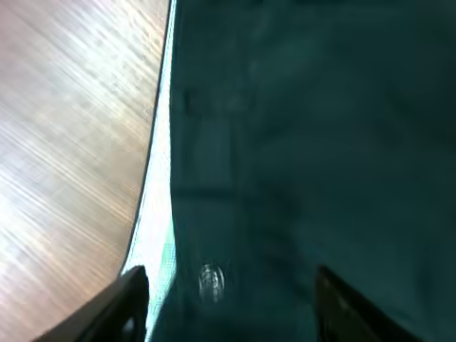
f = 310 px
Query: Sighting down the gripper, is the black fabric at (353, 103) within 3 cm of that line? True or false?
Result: false
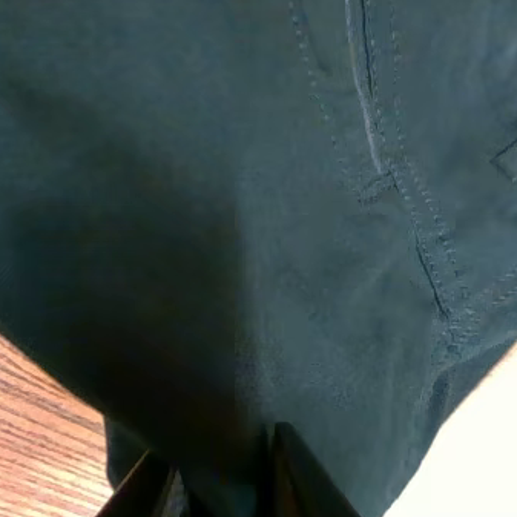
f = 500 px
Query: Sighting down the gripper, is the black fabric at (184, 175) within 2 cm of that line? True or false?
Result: false
